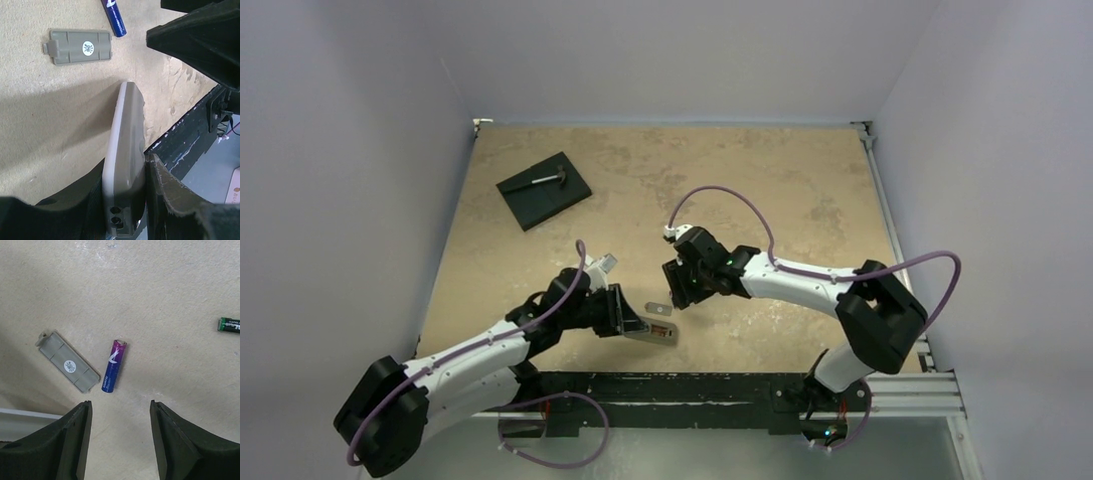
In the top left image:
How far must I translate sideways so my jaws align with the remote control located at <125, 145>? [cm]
left by 0.2
